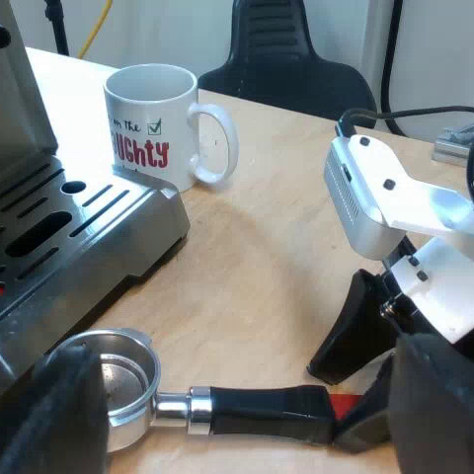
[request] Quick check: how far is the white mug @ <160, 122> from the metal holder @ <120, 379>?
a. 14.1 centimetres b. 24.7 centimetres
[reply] b
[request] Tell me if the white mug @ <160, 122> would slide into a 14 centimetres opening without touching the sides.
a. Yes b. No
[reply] a
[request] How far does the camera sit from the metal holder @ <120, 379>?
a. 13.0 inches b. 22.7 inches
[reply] a
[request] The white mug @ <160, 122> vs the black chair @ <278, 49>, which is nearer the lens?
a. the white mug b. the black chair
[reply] a
